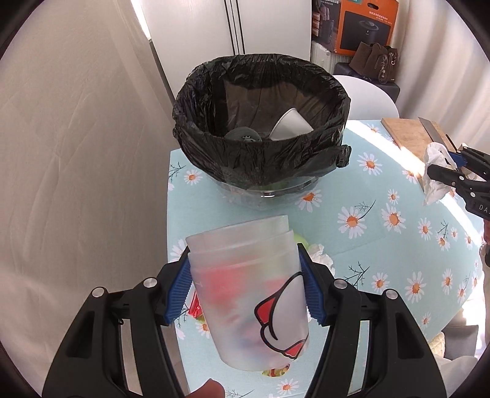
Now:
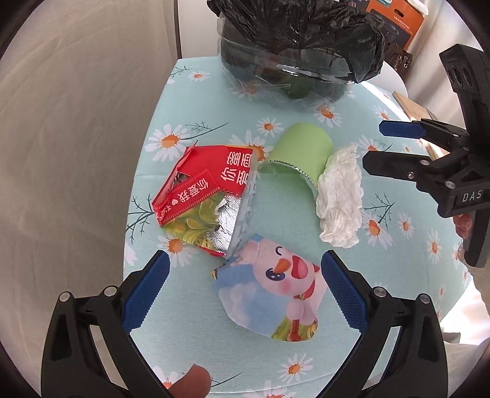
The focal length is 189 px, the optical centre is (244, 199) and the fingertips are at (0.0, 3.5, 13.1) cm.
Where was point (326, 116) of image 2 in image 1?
[307, 200]
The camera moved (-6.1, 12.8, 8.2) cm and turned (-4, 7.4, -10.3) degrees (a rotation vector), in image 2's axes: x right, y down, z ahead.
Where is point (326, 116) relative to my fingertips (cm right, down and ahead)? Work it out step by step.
In image 1: (307, 200)
Lens distortion: too large to triangulate
Estimated depth ≈ 26.3 cm
Right of the camera ≈ 13.2 cm
Down from the camera ≈ -13.3 cm
Offset = (right, down, depth) - fingertips = (13.2, -13.3, 26.3) - (0.0, 3.5, 13.1) = (13.2, -16.8, 13.2) cm
Between the fingers? no
